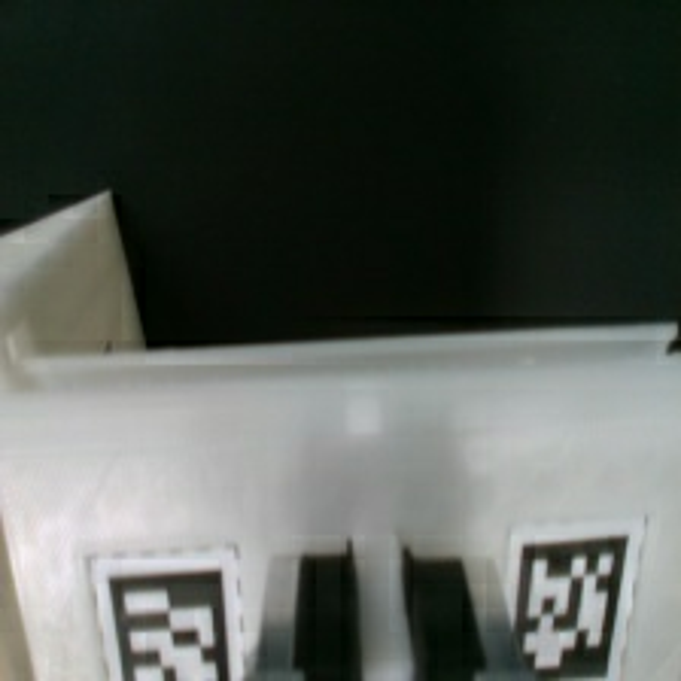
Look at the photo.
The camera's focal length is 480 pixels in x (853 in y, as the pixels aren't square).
- depth of pixel (x=436, y=56) (cm): 12.8
- pixel (x=451, y=314) camera range (cm): 14.3
- direct distance pixel (x=436, y=56)–pixel (x=390, y=229) (cm): 2.9
- 3D dist pixel (x=226, y=132) to pixel (x=384, y=272) (cm): 4.9
- real distance pixel (x=393, y=317) to pixel (x=74, y=177) (cm): 8.9
- range to pixel (x=226, y=132) (cm): 12.8
- pixel (x=390, y=229) camera depth (cm): 13.7
